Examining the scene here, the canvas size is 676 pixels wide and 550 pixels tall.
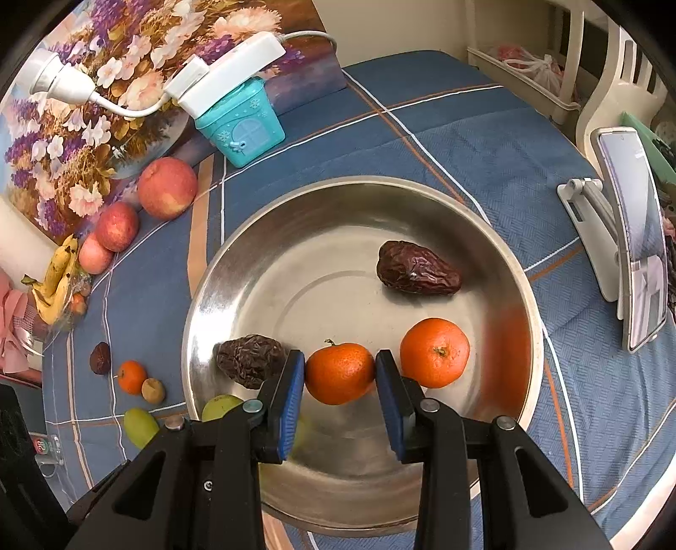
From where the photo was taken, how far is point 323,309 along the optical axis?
17.6cm

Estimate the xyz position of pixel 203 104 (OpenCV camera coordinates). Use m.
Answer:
(-0.126, -0.176, 0.174)

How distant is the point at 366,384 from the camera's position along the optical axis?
0.380ft

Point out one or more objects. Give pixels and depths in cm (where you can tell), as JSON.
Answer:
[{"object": "floral painting", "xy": [85, 109]}, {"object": "mandarin", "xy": [340, 373], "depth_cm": 11.3}]

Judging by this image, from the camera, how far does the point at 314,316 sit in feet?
0.58

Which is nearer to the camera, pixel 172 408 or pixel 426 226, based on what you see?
pixel 426 226

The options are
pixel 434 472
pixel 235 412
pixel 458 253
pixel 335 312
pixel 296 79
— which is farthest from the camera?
pixel 296 79

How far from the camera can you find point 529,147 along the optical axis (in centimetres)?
16.9

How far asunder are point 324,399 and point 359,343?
5.4 cm

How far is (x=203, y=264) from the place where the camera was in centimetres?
21.0

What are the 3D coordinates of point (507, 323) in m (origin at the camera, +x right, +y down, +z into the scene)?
(0.097, 0.019, 0.123)

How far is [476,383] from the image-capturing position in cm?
13.1

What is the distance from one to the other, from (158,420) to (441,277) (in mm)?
272

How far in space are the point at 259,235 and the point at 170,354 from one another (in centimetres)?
13.9

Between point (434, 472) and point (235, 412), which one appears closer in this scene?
point (434, 472)

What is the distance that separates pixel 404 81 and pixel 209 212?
28.5 centimetres

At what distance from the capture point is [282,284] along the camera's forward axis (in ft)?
0.62

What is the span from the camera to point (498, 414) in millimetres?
110
